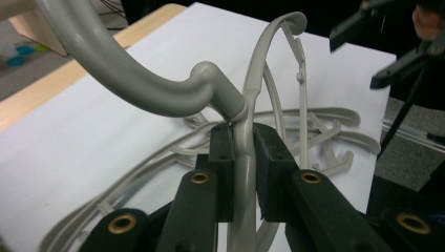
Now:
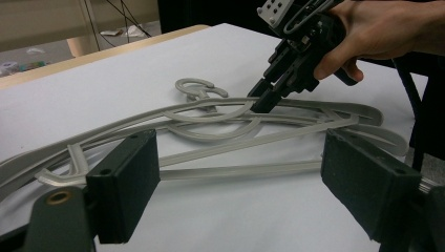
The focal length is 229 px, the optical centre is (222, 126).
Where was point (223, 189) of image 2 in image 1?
hidden
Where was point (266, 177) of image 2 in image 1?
hidden
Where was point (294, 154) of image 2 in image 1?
hidden
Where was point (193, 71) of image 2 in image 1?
[180, 80]
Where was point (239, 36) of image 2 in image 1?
[216, 20]
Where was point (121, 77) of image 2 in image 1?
[110, 99]
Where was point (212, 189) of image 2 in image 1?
hidden
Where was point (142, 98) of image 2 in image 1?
[140, 123]
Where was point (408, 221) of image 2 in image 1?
on the gripper
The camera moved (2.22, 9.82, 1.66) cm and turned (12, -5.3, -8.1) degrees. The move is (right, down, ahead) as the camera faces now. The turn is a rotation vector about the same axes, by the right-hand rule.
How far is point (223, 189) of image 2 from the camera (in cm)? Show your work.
Match in image 1: hidden, so can't triangulate
Depth by eye ≈ 22.5 cm
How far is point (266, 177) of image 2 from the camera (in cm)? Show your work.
Match in image 1: hidden, so can't triangulate
Depth by eye ≈ 24.1 cm
